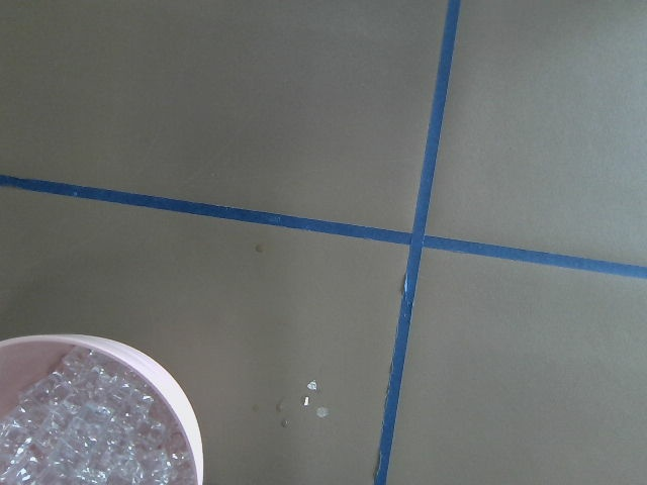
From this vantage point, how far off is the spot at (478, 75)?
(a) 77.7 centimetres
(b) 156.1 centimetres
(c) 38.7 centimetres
c
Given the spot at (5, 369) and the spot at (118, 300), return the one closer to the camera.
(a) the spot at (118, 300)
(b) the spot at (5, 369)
b
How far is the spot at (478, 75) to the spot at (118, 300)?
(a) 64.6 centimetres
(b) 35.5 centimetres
b
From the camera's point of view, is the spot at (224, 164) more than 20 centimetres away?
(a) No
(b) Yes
b
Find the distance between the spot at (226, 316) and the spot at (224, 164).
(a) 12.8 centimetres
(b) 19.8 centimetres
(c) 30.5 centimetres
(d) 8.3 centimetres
a
